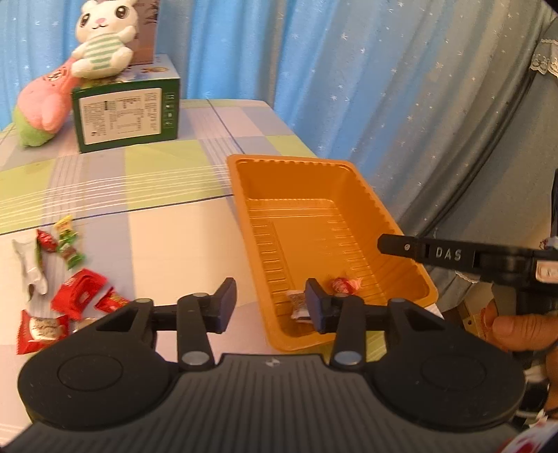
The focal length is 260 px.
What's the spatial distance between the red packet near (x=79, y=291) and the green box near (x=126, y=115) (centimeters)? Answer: 32.0 centimeters
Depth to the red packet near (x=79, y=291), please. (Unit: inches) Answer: 8.4 inches
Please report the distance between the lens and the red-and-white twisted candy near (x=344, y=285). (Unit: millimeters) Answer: 307 millimeters
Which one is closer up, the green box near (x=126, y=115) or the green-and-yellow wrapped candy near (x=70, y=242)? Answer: the green-and-yellow wrapped candy
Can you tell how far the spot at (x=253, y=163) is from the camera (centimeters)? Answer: 36.9 centimeters
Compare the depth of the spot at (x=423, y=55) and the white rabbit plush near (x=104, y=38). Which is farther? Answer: the spot at (x=423, y=55)
